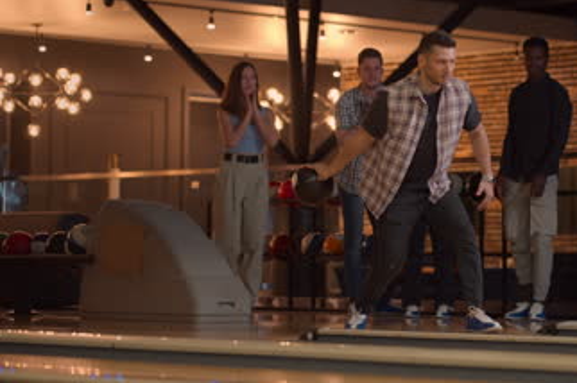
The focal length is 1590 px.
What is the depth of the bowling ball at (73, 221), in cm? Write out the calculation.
Edges: (56, 229), (88, 217)
True size ~ 26.1 cm
Size in pixels = sqrt((88 - 56)**2 + (229 - 217)**2) = 34 px
Distance from the camera = focal length * true size / size in pixels = 1590 * 26.1 / 34 = 1220.6 cm
